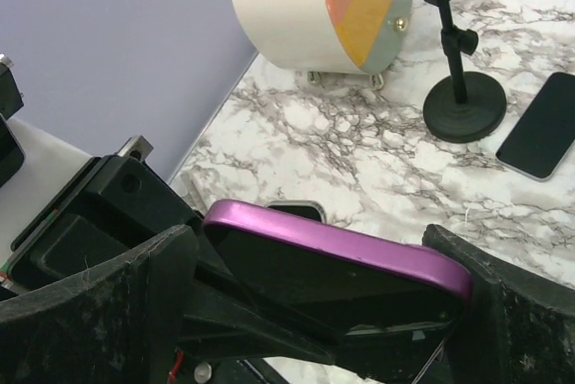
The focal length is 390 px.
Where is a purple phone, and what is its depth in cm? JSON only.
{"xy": [382, 301], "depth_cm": 10.5}
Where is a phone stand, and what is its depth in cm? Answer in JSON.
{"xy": [464, 106], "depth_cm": 53.4}
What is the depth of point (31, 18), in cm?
56.6
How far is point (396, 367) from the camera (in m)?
0.156
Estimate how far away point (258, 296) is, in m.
0.140
